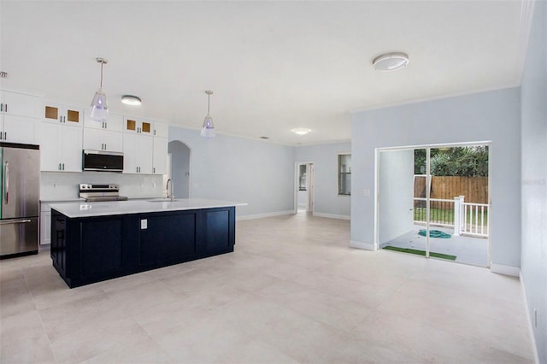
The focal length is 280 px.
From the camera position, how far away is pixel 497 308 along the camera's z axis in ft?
9.43

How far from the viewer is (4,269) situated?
12.9ft

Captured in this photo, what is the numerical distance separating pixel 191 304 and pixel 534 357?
2908 millimetres

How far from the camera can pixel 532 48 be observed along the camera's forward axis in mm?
2379

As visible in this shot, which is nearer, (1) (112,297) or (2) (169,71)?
(1) (112,297)

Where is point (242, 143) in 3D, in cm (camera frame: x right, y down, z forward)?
(-102, -124, 899)

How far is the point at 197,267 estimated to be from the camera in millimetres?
4160

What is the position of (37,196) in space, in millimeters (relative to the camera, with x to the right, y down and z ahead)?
(-4043, 241, 4727)

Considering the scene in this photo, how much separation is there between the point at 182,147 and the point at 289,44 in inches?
273

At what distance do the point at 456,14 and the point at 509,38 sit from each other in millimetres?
846

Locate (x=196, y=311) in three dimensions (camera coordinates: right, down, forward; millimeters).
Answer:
(-764, 1279, 2729)

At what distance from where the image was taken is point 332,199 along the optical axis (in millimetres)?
9922

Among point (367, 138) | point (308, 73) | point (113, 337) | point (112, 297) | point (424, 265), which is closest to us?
point (113, 337)

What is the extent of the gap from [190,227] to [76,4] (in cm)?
306

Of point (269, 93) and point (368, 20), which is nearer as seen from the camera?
point (368, 20)

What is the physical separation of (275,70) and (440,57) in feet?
6.30

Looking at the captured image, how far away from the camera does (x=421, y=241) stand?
17.5ft

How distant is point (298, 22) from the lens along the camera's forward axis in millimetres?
2506

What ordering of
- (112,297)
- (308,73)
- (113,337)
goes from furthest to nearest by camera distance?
(308,73) → (112,297) → (113,337)

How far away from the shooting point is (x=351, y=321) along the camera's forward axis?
2.56m

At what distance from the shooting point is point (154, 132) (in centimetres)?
654

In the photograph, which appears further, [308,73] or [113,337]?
[308,73]

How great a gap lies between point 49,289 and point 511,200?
6091mm
